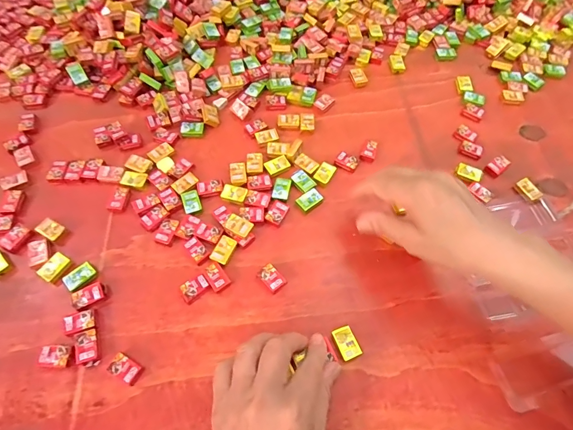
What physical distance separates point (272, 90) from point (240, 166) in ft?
0.382

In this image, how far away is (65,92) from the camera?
0.443m

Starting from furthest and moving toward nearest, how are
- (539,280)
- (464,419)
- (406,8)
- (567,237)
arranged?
1. (406,8)
2. (567,237)
3. (464,419)
4. (539,280)

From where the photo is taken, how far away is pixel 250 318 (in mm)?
322

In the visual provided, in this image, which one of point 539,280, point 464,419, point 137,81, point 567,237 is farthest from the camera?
point 137,81

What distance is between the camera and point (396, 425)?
0.283 meters

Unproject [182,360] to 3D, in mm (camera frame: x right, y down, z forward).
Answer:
(-88, 122, 305)

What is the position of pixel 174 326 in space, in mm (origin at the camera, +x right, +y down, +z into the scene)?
(-98, 98, 319)

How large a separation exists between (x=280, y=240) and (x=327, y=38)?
0.943 feet

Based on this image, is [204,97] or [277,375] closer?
[277,375]

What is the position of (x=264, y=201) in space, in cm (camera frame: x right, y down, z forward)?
(-2.2, -1.4, 37.2)

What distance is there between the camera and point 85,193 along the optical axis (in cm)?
37.7

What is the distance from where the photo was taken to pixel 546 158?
40.7 centimetres

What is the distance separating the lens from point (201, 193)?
37.6cm

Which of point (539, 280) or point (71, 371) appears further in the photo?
point (71, 371)

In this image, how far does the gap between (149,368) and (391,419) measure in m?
0.202

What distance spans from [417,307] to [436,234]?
9.7 cm

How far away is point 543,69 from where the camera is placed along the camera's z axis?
18.45 inches

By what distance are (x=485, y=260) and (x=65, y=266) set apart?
36.0 cm

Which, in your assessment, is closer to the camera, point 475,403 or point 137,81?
point 475,403

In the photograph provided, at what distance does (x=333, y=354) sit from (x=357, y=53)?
14.85 inches

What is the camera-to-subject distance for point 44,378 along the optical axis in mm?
296

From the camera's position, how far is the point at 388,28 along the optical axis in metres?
0.504
